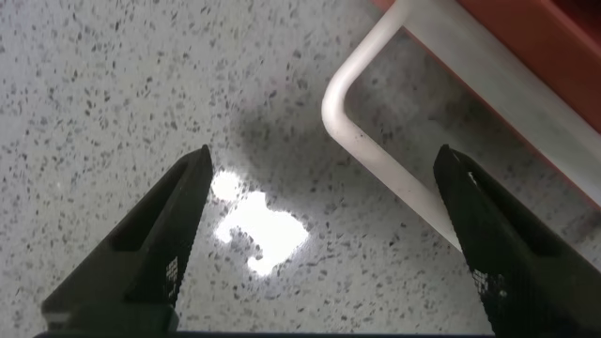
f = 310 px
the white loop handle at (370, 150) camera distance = 11.6 cm
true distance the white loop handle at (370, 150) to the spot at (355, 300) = 9.5 cm
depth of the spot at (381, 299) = 16.6 cm
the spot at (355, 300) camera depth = 16.8 cm
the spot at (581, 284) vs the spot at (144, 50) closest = The spot at (581, 284)
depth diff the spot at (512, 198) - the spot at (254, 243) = -7.4 cm
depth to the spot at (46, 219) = 17.5 cm
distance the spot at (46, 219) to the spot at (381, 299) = 19.7 cm
